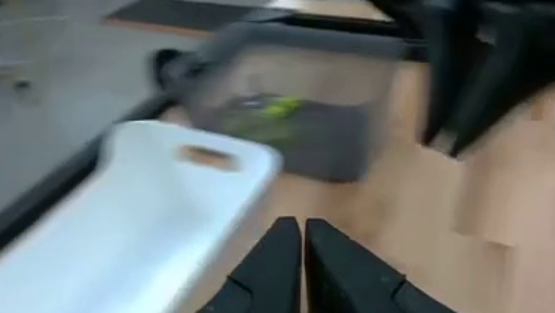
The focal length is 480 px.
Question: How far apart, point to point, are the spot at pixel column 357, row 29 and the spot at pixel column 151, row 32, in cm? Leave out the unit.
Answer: 258

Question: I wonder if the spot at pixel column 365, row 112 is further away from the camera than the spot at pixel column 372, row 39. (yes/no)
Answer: No.

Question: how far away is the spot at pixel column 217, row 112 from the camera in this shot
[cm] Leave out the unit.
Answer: 43

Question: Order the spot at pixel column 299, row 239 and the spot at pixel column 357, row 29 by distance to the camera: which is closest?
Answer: spot at pixel column 299, row 239

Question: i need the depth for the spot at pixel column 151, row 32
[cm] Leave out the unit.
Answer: 300

